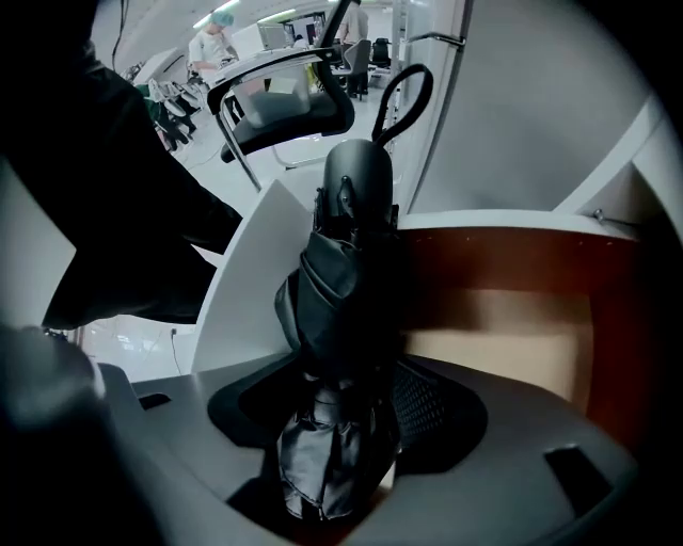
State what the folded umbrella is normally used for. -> Keeping off rain or sun
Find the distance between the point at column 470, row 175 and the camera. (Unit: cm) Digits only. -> 29.2
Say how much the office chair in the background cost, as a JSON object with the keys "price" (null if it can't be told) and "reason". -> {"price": null, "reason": "The photo doesn't show what the chair cost."}
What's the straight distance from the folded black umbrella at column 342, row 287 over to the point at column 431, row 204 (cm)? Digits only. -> 47.4
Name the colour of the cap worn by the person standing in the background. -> Teal green
